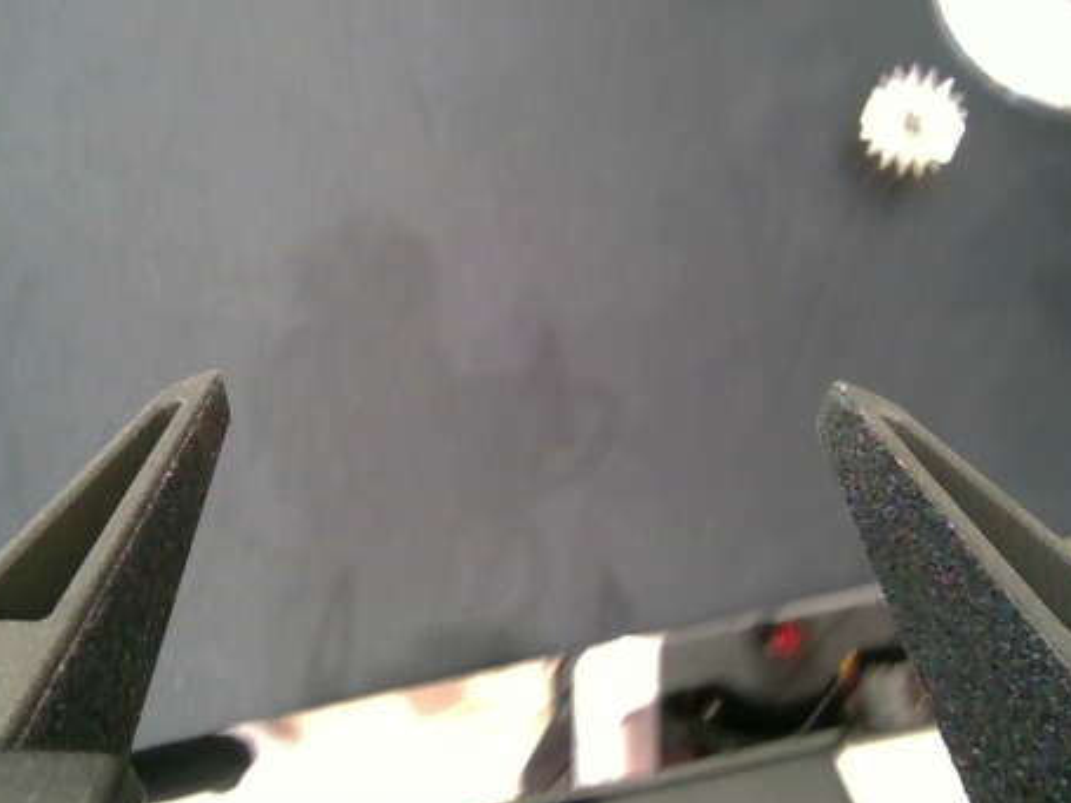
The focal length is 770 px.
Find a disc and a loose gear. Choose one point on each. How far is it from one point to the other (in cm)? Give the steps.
Disc: at (1027, 57), depth ≈ 36.4 cm
Loose gear: at (914, 118), depth ≈ 33.5 cm
Gap in the image plane ≈ 8.3 cm
Depth gap = 36.4 − 33.5 = 2.9 cm
Total distance = √(gap in the image plane² + depth gap²) = √(8.3² + 2.9²) = 8.8 cm
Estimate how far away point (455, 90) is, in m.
0.360
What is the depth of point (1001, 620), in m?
0.082
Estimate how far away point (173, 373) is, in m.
0.327
